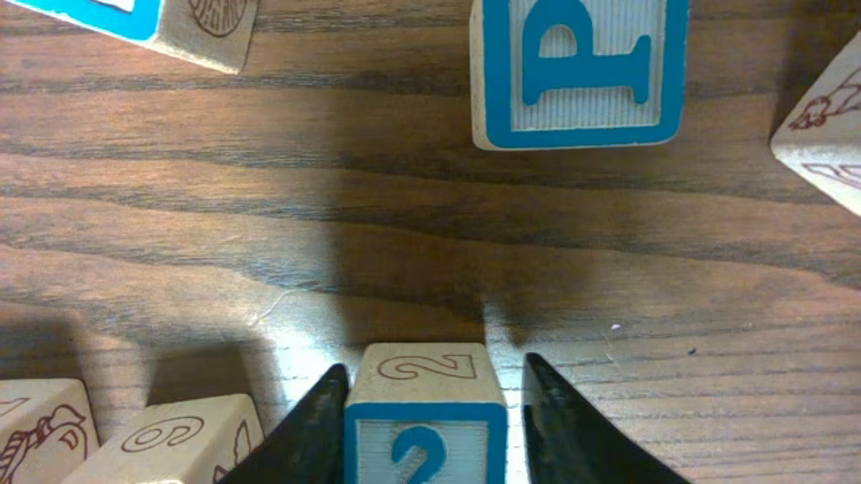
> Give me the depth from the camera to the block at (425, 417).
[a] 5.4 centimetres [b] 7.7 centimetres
b
